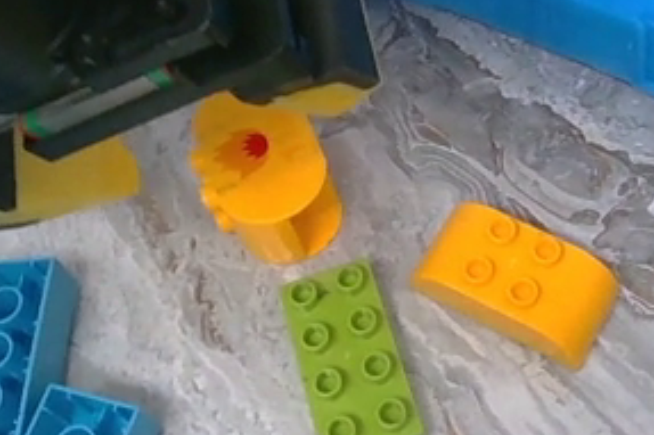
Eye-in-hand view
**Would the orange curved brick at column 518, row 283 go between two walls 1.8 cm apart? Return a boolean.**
False

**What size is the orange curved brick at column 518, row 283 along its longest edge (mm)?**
60 mm.

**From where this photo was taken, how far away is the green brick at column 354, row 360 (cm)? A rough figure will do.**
28 cm.

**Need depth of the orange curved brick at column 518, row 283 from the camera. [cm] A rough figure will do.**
28 cm.

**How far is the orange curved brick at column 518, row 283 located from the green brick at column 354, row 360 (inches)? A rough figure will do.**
2 in.

